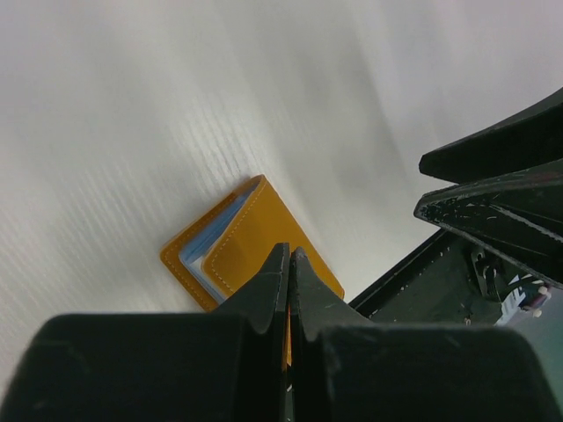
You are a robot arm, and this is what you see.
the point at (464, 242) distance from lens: 12.8 in
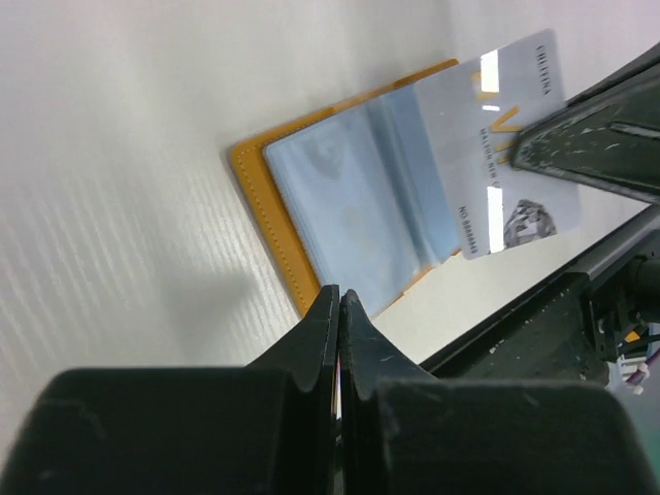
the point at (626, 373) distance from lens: 15.8 in
